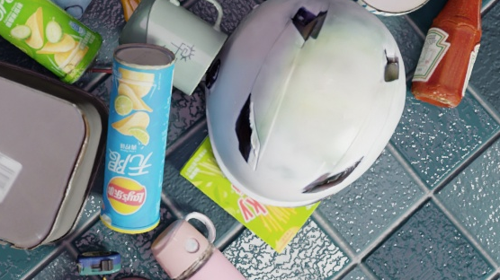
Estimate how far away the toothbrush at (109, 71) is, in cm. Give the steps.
Opposite edges: (90, 70), (203, 76)
Actual span parallel to the image plane ≈ 13.9 cm
Span in the image = √((203 - 90)² + (76 - 70)²) = 113 px
Focal length ≈ 830 px
Distance = focal length × actual span / span in the image = 830 × 13.9 / 113 = 102.1 cm
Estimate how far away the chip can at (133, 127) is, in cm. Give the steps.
Opposite edges: (145, 44), (127, 234)
Actual span parallel to the image plane ≈ 21.7 cm
Span in the image = √((145 - 127)² + (234 - 44)²) = 191 px
Distance = focal length × actual span / span in the image = 830 × 21.7 / 191 = 94.3 cm
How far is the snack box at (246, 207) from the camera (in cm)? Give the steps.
Opposite edges: (197, 147), (300, 229)
Actual span parallel to the image plane ≈ 15.9 cm
Span in the image = √((300 - 197)² + (229 - 147)²) = 132 px
Distance = focal length × actual span / span in the image = 830 × 15.9 / 132 = 100.0 cm
